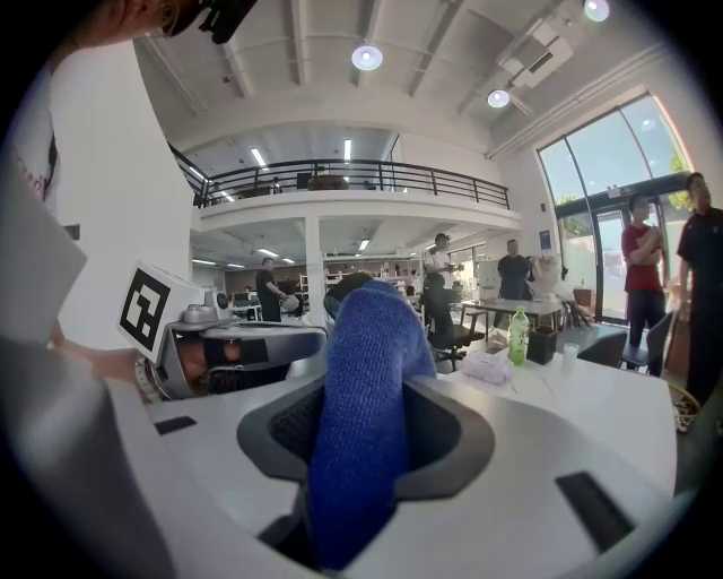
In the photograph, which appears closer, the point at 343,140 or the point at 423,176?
the point at 423,176

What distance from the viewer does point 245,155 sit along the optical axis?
416.0 cm

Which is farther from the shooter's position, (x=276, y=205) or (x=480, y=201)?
(x=480, y=201)

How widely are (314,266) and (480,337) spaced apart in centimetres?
270.9

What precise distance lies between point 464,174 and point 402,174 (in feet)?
6.04

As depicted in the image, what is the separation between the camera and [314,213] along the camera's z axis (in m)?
2.94

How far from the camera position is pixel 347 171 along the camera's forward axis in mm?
3431

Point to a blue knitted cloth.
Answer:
(363, 385)

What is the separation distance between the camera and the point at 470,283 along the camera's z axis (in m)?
5.42

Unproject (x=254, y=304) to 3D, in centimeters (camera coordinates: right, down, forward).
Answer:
(-432.3, 56.4, 599.4)

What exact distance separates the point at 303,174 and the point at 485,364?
15.551 feet

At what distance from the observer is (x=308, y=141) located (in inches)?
170.13

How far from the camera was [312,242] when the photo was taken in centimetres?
295.7

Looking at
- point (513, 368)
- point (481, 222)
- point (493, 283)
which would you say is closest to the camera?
point (513, 368)

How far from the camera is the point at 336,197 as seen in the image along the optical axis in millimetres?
2896

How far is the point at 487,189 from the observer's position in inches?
143.85

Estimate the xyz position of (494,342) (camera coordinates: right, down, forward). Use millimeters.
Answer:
(2097, 842, 2336)

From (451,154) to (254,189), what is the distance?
494.3 cm
